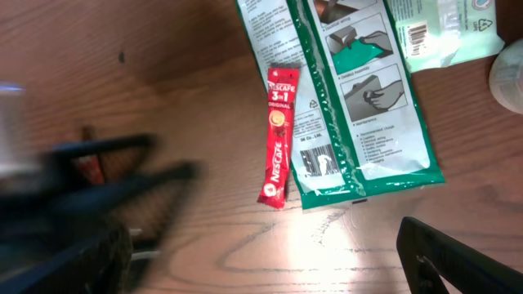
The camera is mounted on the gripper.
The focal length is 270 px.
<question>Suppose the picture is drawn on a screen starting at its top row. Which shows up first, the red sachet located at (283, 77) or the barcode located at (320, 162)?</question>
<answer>the red sachet</answer>
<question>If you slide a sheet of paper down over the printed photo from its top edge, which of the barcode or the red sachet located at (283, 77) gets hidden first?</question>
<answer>the red sachet</answer>
